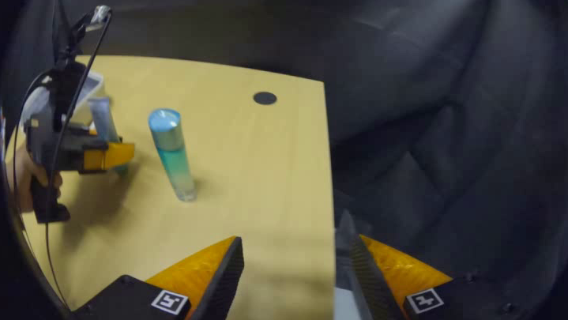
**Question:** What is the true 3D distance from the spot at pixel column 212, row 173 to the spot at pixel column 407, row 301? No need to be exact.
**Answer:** Approximately 34 cm.

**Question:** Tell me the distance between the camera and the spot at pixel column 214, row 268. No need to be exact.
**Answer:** Approximately 11 cm.

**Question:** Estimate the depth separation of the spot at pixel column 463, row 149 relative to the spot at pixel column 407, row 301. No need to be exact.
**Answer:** Approximately 47 cm.

